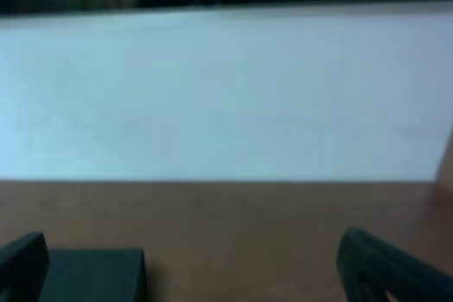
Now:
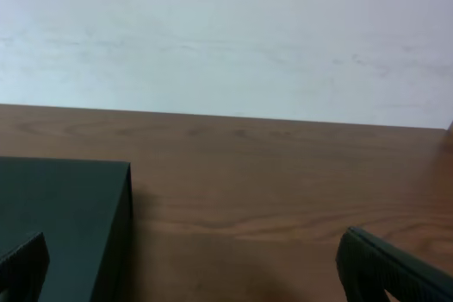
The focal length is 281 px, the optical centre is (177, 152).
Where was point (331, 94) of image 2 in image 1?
[321, 156]
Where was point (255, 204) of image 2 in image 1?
[255, 274]
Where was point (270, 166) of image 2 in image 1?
[269, 232]
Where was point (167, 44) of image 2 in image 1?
[169, 123]
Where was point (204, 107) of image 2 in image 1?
[206, 173]
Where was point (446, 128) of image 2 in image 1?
[433, 180]
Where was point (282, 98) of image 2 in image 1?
[276, 162]
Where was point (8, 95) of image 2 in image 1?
[29, 171]
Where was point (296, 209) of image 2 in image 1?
[293, 277]
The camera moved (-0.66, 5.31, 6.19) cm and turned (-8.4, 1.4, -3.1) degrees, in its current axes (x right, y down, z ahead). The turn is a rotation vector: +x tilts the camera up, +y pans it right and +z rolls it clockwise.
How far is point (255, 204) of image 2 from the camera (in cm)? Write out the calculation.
In image 1: (255, 274)
Lens distortion: small
With the camera's turn undone = (255, 274) rotated by (8.4, -1.4, 3.1) degrees = (239, 231)
Disparity in y = 231 - 204 = 27 px
Pixels from centre = 231 - 152 = 79 px
Depth = (focal length × move down - pixels from centre × move ahead) / disparity = (281 × 5.31 - 79 × 6.19) / 27 = (1492.11 - 489.01) / 27 = 1003.1 / 27 = 37.2 cm
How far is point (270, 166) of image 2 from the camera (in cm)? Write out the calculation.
In image 1: (269, 232)
Lens distortion: small
With the camera's turn undone = (269, 232) rotated by (8.4, -1.4, 3.1) degrees = (256, 193)
Disparity in y = 193 - 166 = 27 px
Pixels from centre = 193 - 152 = 41 px
Depth = (focal length × move down - pixels from centre × move ahead) / disparity = (281 × 5.31 - 41 × 6.19) / 27 = (1492.11 - 253.79) / 27 = 1238.32 / 27 = 45.9 cm
